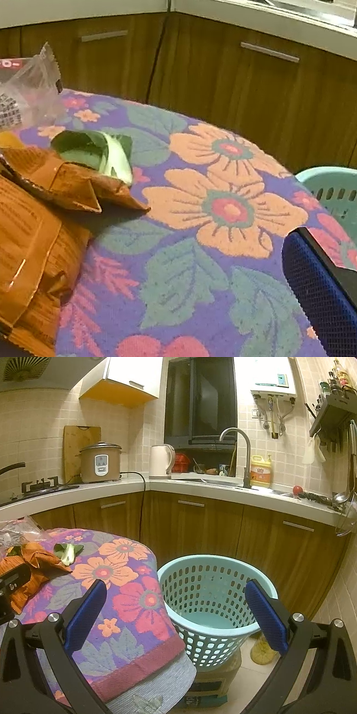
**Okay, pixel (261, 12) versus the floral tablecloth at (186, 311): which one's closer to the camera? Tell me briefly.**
I'd say the floral tablecloth at (186, 311).

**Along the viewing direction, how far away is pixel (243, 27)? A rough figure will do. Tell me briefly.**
774mm from the camera.

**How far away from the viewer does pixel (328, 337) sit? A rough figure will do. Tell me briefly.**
Its depth is about 86mm.

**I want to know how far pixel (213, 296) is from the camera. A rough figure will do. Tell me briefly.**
It's roughly 207mm from the lens.

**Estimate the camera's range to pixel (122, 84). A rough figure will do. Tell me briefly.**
Looks like 803mm.

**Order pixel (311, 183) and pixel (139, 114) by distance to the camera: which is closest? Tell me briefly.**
I'd say pixel (139, 114).

